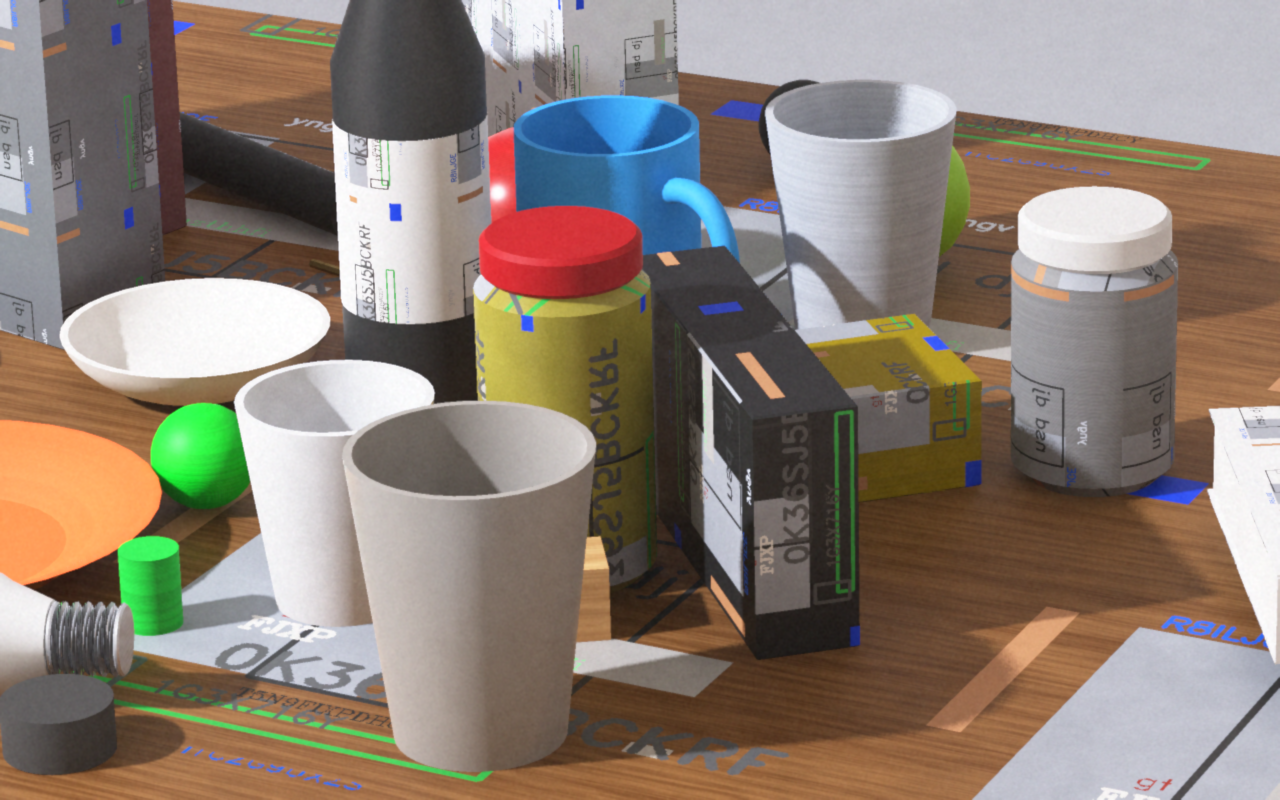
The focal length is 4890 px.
Input: Give the depth of the jar at (578,354) relative to the camera. No need to be exact. Say it as you would aloud.
Output: one hundred seventy-one centimetres
Input: Does point (979,72) lie farther from the camera than the cup at (861,197)? Write 1 for yes and 0 for no.
Output: 1
Input: Let me know the depth of the cylinder at (151,584). No need to be exact. Say it as you would aloud.
Output: one hundred seventy-three centimetres
Input: How much farther away does point (353,280) sit than the cap at (58,724)? No need to be exact. Say it as you would aloud.
Output: twenty-eight centimetres
Input: I'm checking: point (251,151) further than 370 centimetres from the camera? Write 1 for yes and 0 for no.
Output: 0
Input: How far away from the viewer does point (114,57) sit? No need to be exact. Say it as you would aloud.
Output: one hundred ninety-seven centimetres
Input: What's the depth to point (1245,522)? No need to be exact. Say it as you would aloud.
Output: one hundred seventy-two centimetres
Input: Given 100 centimetres, is point (271,60) nearer the camera than that? Write 1 for yes and 0 for no.
Output: 0
